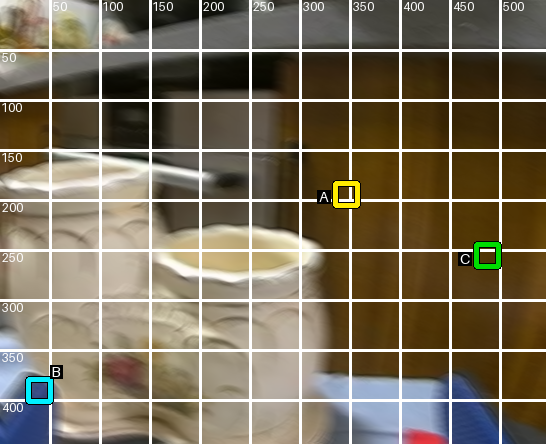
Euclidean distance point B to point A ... 40 centimeters.
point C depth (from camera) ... 38 centimeters.
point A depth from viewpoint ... 47 centimeters.
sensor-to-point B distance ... 10 centimeters.
